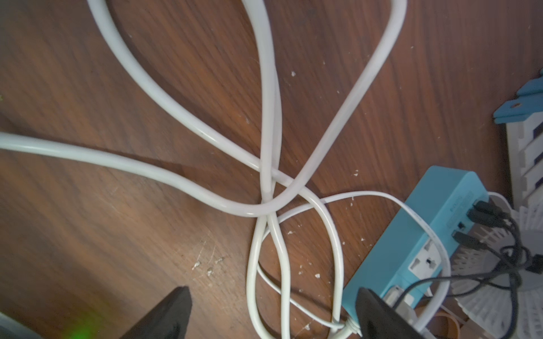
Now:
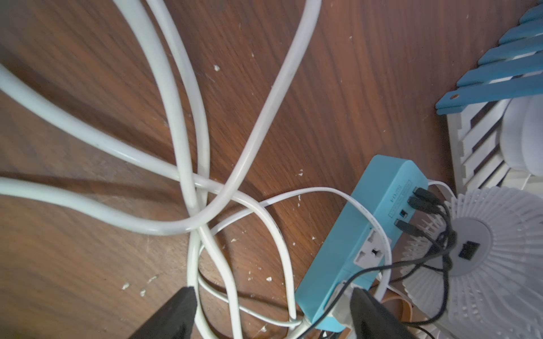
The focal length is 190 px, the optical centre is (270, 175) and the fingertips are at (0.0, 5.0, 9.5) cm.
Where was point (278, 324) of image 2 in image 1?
[322, 323]
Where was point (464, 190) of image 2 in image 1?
[524, 204]
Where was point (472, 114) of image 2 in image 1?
[535, 124]
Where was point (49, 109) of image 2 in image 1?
[169, 103]
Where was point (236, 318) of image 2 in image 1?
[286, 310]
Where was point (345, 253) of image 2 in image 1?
[400, 258]
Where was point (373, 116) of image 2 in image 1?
[428, 123]
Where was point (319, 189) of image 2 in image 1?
[372, 193]
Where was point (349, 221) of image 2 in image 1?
[403, 227]
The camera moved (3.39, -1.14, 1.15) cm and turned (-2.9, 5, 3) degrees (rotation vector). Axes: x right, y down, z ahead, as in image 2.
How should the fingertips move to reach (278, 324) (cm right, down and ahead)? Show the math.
Match in image 1: (322, 323)
Lens distortion: small
With the camera's turn undone = (322, 323) rotated by (2.9, -5, -3) degrees = (310, 303)
Disparity in x = 310 - 278 = 32 px
Pixels from centre = 310 - 270 = 40 px
Depth = (focal length * move right - pixels from centre * move ahead) / disparity = (190 * 3.39 - 40 * 1.15) / 32 = (644.1 - 46) / 32 = 598.1 / 32 = 18.7 cm
Right of the camera ≈ 0.7 cm
Down from the camera ≈ 13.8 cm
Offset = (right, down, depth) - fingertips = (0.7, 13.8, 18.7) - (0.0, 5.0, 9.5) = (0.7, 8.8, 9.2) cm
Is that point where the fingertips would close? no
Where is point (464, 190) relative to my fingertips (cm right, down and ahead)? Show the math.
Match in image 1: (524, 204)
Lens distortion: small
With the camera's turn undone = (524, 204) rotated by (2.9, -5, -3) degrees = (482, 180)
Disparity in x = 482 - 464 = 18 px
Pixels from centre = 482 - 270 = 212 px
Depth = (focal length * move right - pixels from centre * move ahead) / disparity = (190 * 3.39 - 212 * 1.15) / 18 = (644.1 - 243.8) / 18 = 400.3 / 18 = 22.2 cm
Right of the camera ≈ 22.7 cm
Down from the camera ≈ 1.6 cm
Offset = (right, down, depth) - fingertips = (22.7, 1.6, 22.2) - (0.0, 5.0, 9.5) = (22.7, -3.4, 12.7) cm
Is that point where the fingertips would close? no
